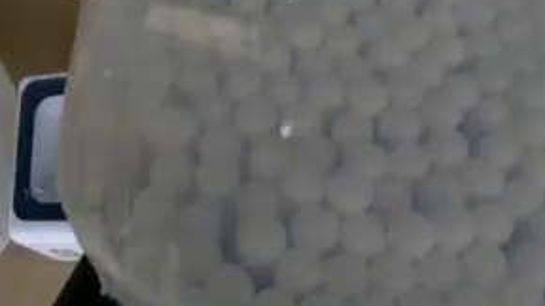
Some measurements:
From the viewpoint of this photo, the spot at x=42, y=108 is 0.370 m away.
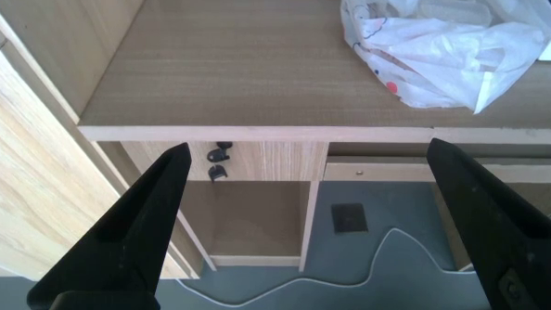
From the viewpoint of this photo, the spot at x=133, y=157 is 0.441 m away.
